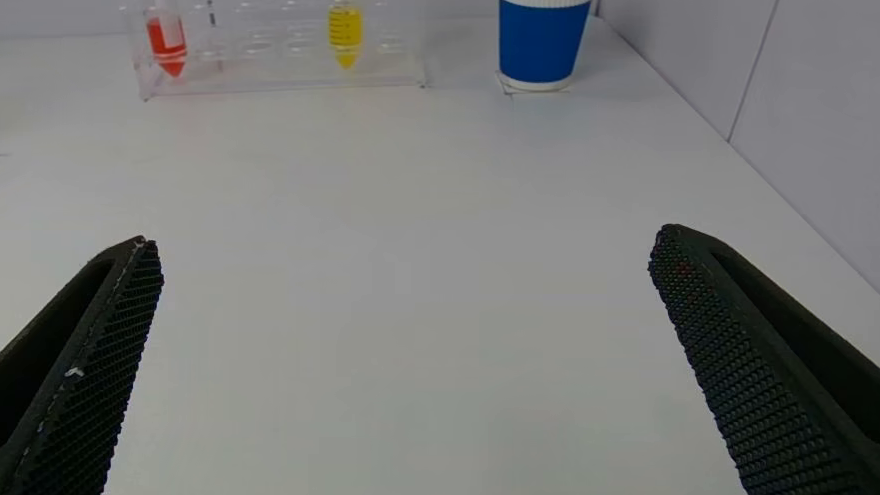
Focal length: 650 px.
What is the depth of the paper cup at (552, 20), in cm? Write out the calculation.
Real span ≈ 6.3 cm
Edges: (499, 20), (585, 20)
Apparent span = 585 - 499 = 86 px
Depth = focal length × real span / apparent span = 650 × 6.3 / 86 = 47.6 cm
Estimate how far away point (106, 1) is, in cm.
65.7
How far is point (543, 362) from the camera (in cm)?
29.0
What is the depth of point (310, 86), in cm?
54.1
